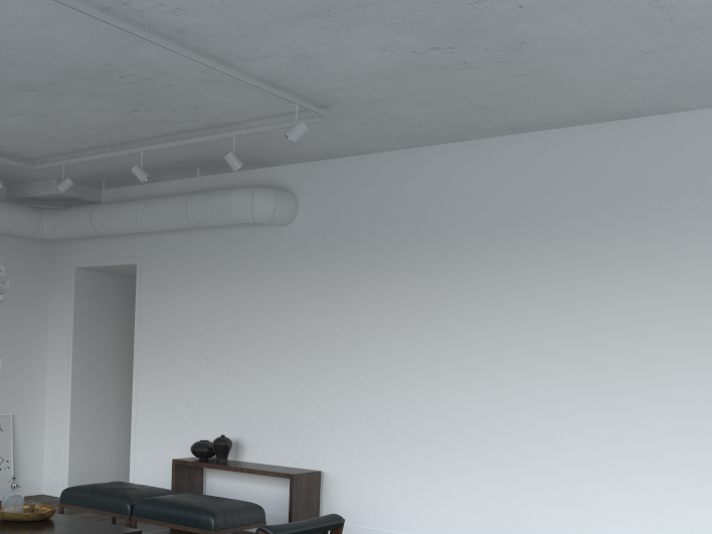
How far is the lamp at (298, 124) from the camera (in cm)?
567.5
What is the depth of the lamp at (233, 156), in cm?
651.5
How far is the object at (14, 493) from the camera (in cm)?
587.2
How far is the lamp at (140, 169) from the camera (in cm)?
710.1
